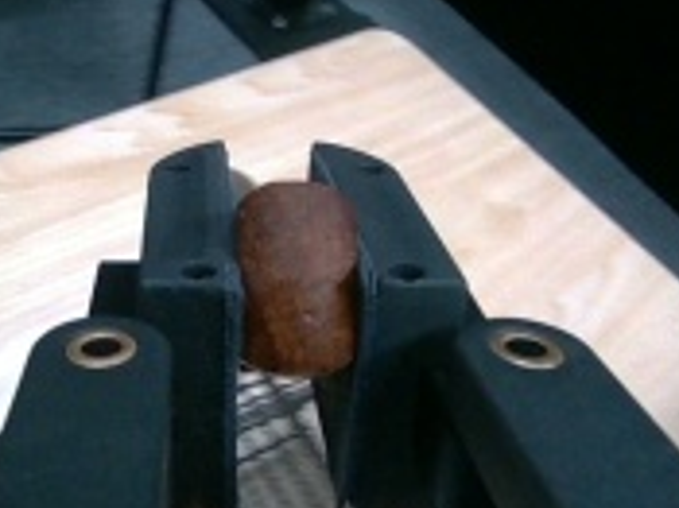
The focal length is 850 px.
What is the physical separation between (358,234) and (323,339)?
1.2 cm

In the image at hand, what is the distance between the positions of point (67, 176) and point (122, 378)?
1.392 feet

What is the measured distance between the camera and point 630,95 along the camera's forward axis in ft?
5.013

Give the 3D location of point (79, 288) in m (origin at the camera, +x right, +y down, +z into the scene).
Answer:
(-0.134, 0.019, 0.423)

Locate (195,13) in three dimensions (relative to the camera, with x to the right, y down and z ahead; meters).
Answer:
(-0.279, -0.471, 1.604)

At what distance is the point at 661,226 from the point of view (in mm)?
1594

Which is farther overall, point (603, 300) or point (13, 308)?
point (603, 300)

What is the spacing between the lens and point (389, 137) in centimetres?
59.9

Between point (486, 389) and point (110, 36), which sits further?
point (110, 36)

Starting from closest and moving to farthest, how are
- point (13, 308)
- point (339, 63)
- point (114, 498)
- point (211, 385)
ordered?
point (114, 498) < point (211, 385) < point (13, 308) < point (339, 63)

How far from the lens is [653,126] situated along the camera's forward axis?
1524 mm

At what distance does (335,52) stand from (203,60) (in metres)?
0.943

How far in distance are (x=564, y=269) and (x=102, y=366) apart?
1.762ft

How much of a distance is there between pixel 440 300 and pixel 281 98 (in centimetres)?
51.4

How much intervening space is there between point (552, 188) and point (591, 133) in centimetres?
115.0

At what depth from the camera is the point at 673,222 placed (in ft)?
5.307

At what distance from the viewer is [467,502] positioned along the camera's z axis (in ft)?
0.254

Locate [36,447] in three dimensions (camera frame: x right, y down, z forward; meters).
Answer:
(-0.022, 0.014, 0.059)

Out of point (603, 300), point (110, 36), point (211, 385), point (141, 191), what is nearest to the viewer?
point (211, 385)

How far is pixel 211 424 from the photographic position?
8.2 cm

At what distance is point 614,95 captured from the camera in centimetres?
155.1

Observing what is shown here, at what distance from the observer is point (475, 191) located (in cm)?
59.5

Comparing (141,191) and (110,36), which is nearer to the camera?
(141,191)
